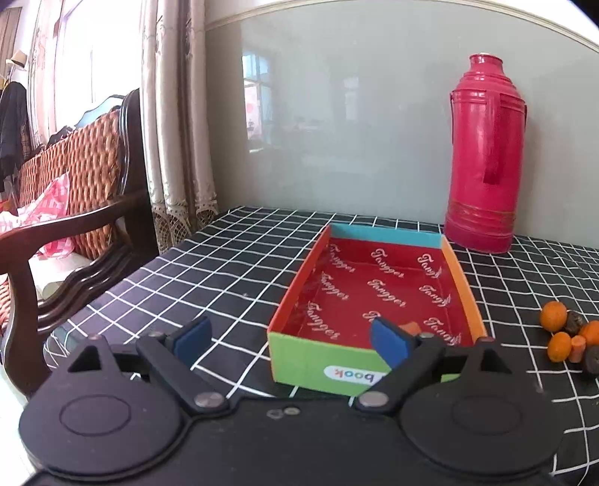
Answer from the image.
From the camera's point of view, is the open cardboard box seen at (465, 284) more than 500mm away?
no
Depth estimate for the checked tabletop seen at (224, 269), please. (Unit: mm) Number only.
394
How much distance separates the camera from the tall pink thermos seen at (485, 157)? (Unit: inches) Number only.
13.3
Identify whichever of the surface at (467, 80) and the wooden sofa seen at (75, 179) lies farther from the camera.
wooden sofa seen at (75, 179)
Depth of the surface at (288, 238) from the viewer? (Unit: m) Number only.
0.490
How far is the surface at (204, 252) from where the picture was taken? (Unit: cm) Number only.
45.2
